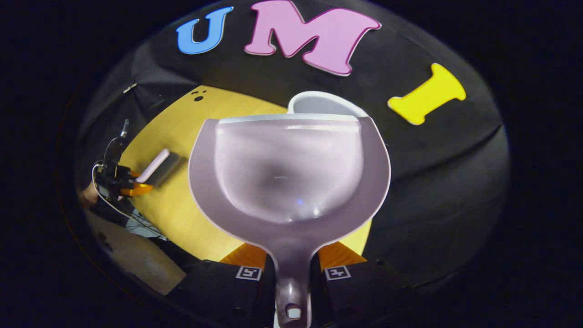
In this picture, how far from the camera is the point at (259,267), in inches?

3.0 inches

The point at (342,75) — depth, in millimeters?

343 millimeters

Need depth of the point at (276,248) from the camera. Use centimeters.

10.0 centimeters

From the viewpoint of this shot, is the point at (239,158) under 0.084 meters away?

no

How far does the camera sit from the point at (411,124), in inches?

14.8 inches

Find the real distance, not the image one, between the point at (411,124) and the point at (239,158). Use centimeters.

56.5 centimeters

